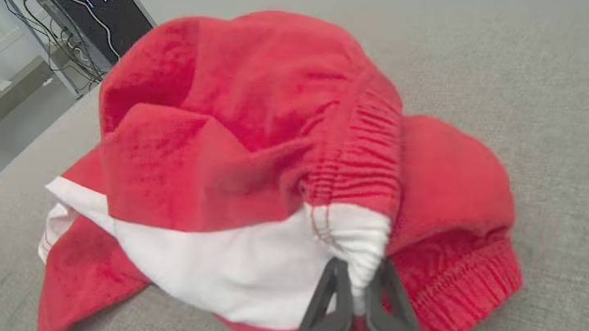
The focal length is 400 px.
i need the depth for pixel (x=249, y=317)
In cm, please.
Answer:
11.4 cm.
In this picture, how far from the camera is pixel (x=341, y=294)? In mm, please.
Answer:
82 mm.
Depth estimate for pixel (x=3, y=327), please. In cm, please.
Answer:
28.2 cm.
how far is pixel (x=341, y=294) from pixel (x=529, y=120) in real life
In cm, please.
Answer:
15.3 cm.
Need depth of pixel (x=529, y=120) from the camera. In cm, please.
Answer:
18.4 cm.
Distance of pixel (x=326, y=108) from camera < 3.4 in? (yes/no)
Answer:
No.
